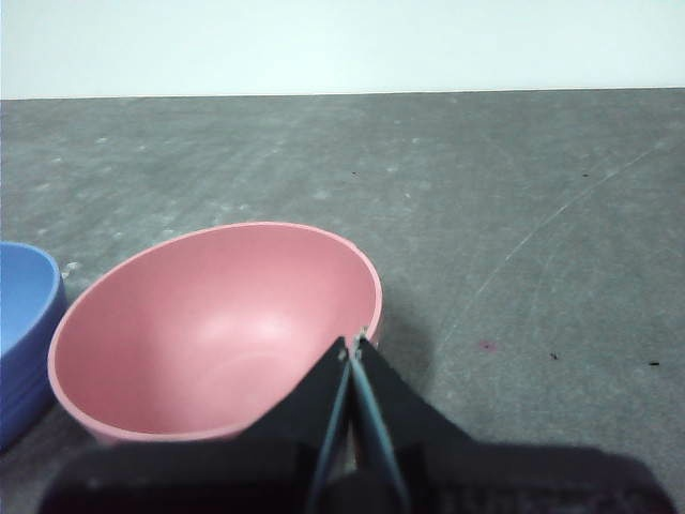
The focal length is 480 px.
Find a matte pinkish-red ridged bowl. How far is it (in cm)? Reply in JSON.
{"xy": [203, 329], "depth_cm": 29.0}
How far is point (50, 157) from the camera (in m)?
0.606
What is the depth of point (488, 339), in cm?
29.6
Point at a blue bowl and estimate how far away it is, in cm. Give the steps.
Location: (32, 288)
Edge pixels: (33, 247), (33, 420)
Apparent size = 420 - 247 = 173 px
Real size ~ 9.6 cm
Depth = focal length * real size / apparent size = 480 * 9.6 / 173 = 26.6 cm
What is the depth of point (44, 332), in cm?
23.6
